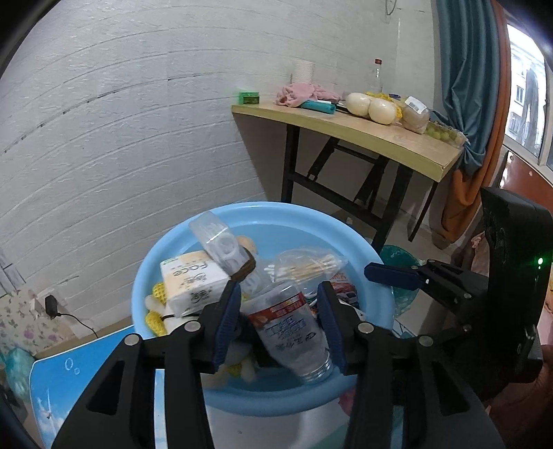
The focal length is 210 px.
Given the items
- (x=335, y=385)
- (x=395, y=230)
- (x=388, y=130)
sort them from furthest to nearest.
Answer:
(x=395, y=230) → (x=388, y=130) → (x=335, y=385)

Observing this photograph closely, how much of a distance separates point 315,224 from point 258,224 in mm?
77

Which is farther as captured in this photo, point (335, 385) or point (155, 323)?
point (155, 323)

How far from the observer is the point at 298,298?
0.153 m

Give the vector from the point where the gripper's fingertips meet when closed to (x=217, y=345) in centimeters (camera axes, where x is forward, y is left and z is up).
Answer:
(-5.8, 2.4, -1.0)

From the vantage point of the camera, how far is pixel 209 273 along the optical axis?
14.7 centimetres

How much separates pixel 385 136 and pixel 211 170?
0.521 m

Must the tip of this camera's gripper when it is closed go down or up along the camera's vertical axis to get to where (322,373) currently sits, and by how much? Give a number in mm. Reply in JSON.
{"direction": "down", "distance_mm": 74}

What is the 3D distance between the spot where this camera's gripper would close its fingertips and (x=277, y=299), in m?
0.022

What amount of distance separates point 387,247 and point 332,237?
2.326ft

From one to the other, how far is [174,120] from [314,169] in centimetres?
44.7

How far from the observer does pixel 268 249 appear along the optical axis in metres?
0.298

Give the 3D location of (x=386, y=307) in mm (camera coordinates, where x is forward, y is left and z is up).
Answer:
(162, -97, -68)

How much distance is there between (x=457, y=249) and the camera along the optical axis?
1.076 m

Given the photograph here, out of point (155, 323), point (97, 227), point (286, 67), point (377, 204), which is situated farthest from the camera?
point (377, 204)

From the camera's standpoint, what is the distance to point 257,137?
685 millimetres

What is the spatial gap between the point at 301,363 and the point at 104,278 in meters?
0.734

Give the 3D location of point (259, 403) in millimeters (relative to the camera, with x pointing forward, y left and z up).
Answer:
(100, 11, -108)

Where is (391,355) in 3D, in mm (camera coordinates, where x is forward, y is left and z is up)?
(58, -40, -44)

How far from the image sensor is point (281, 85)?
61.4 centimetres

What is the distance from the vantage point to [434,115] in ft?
2.515

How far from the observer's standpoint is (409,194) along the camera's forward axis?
128.8cm

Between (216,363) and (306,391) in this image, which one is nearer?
(216,363)

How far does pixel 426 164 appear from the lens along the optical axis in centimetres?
23.5

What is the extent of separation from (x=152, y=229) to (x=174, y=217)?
0.273 ft

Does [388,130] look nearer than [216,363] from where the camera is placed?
No

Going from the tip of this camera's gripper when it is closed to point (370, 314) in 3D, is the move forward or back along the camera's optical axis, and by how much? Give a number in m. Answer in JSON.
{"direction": "forward", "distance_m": 0.044}
